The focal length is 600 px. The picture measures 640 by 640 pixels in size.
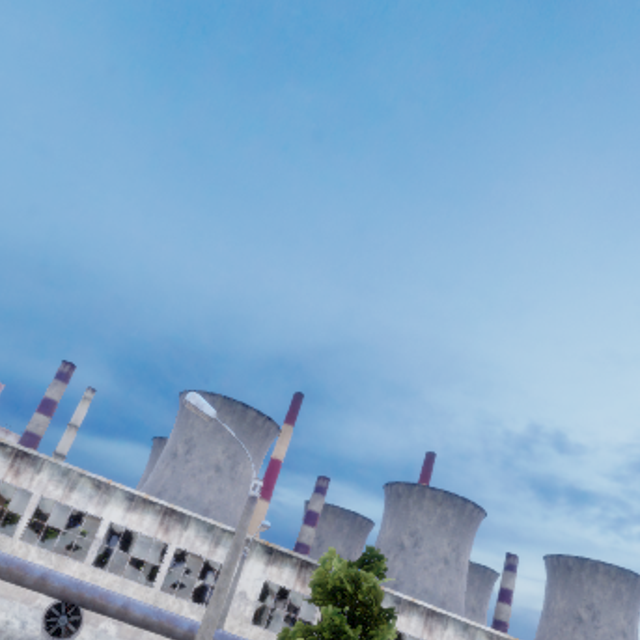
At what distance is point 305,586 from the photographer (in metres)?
35.2

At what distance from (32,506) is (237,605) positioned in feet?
42.7

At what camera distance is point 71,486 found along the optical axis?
3242 cm

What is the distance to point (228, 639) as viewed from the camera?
15293mm

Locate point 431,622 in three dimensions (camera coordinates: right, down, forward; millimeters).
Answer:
(7003, 19574, 37292)

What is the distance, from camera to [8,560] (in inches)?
554

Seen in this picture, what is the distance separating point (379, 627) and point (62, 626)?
64.2 ft

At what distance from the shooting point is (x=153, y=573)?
5503 centimetres

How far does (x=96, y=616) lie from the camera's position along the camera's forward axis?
30.5 m

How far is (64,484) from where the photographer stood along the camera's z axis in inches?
1272

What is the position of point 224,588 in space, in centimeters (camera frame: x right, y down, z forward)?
(-218, 611, 1280)

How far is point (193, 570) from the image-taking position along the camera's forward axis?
163 ft

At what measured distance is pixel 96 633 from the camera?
99.1ft

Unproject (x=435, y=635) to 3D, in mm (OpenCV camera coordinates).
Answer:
(7214, 20324, 37086)
